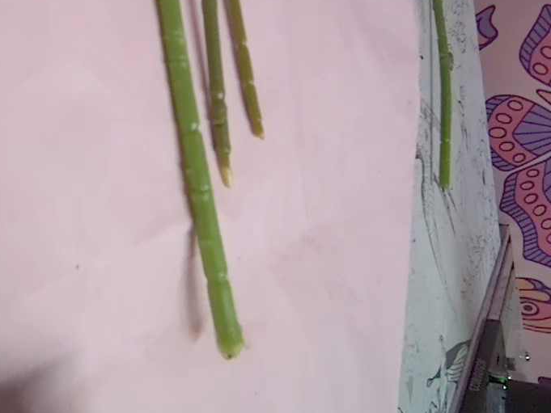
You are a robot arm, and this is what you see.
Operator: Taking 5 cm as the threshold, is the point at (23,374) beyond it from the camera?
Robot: yes
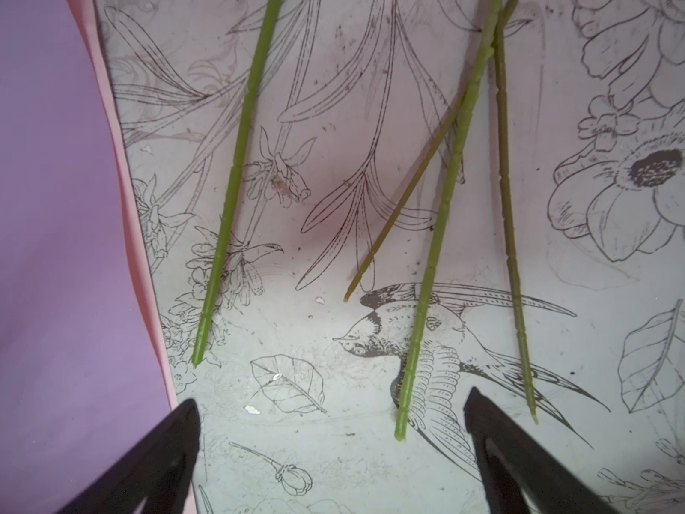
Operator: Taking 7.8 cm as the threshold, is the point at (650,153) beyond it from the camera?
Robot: yes
